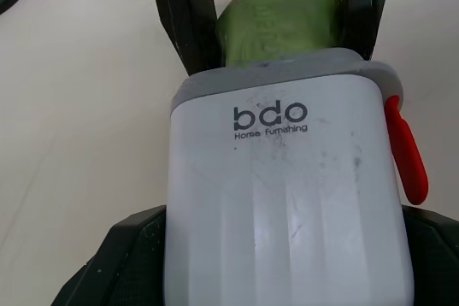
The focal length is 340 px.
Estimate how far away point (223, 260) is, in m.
0.074
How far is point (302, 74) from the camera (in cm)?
8.8
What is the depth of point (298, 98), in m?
0.085
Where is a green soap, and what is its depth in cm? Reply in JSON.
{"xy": [264, 26], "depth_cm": 10.7}
